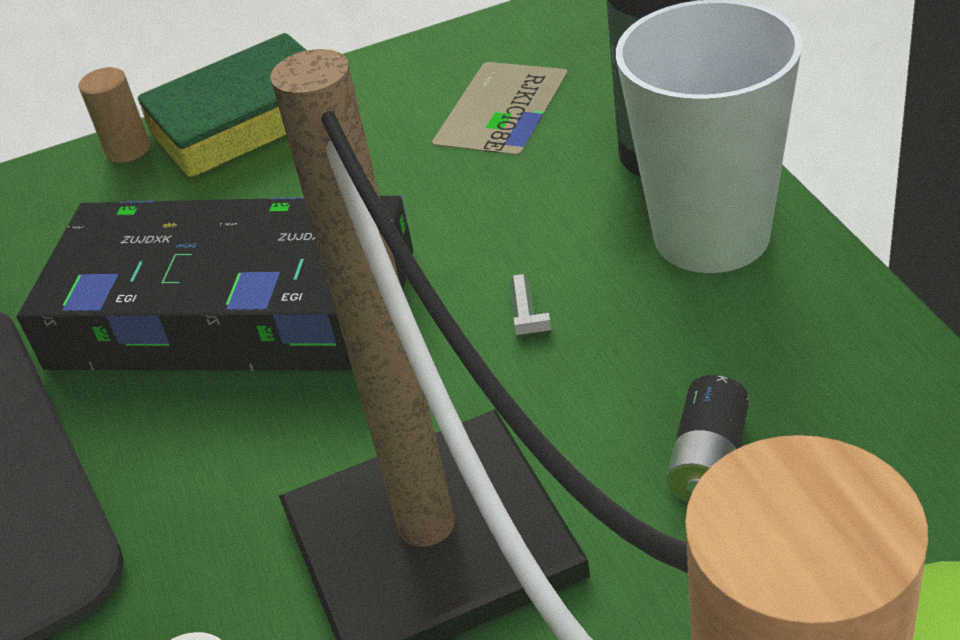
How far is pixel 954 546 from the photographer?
0.51 meters

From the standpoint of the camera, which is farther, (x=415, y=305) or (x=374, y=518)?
(x=415, y=305)

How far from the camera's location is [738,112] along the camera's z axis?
56.3 centimetres

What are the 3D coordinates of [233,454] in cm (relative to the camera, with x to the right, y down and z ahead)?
(-11.0, 6.0, 59.2)

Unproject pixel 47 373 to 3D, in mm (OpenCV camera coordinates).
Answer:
(-212, 26, 649)

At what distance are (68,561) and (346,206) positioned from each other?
240 mm

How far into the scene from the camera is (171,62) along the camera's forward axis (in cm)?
212.5

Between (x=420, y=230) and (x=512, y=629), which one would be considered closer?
(x=512, y=629)

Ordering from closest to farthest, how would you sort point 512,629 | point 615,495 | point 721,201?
point 512,629
point 615,495
point 721,201

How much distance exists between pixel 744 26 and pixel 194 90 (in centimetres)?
33.2

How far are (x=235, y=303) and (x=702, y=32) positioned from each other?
25.2cm

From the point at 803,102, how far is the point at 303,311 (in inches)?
53.28

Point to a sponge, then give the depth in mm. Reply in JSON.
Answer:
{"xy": [219, 107], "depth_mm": 758}

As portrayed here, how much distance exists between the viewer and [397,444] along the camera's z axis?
18.90 inches

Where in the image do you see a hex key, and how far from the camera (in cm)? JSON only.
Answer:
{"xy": [526, 310], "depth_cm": 62.3}

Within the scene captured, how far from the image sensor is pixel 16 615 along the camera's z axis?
1.735ft

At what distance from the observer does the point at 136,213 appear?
673 millimetres

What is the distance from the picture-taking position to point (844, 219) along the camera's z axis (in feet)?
5.32

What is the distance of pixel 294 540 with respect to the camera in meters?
0.55
